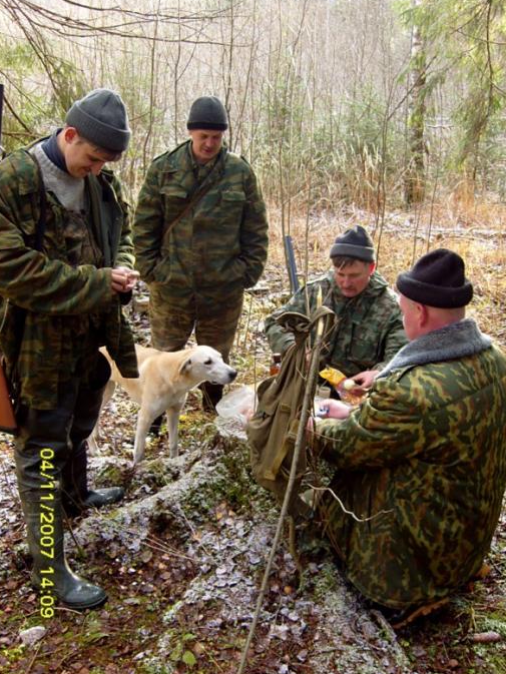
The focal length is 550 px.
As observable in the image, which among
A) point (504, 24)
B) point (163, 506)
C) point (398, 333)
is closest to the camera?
point (163, 506)

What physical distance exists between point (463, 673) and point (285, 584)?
872mm

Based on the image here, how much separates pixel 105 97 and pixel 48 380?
130 cm

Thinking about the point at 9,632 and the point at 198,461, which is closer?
the point at 9,632

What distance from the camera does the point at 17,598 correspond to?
2.68 meters

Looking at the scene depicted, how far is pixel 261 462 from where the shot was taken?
8.49ft

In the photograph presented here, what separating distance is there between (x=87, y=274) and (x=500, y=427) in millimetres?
1934

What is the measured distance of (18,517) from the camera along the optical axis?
10.8 ft

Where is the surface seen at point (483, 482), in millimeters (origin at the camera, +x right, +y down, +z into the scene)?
(1006, 634, 2378)

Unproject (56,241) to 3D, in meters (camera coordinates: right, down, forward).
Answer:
(-0.91, -0.44, 2.53)

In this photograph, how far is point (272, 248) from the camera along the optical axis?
27.4 feet

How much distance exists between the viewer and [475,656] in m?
2.45

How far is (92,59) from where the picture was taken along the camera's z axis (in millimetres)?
6844

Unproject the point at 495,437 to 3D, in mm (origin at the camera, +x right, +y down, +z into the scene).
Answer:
(1037, 428, 2330)

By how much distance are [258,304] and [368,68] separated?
6.09 meters

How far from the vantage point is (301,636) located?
2472mm

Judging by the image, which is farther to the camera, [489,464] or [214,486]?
[214,486]

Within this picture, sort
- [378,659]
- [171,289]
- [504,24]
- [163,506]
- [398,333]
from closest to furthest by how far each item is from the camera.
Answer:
[378,659] → [163,506] → [398,333] → [171,289] → [504,24]

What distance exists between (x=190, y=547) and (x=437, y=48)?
607cm

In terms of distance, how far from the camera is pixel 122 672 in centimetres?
230

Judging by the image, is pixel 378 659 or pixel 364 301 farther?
pixel 364 301

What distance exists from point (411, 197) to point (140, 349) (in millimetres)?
7343

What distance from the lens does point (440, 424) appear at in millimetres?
2196
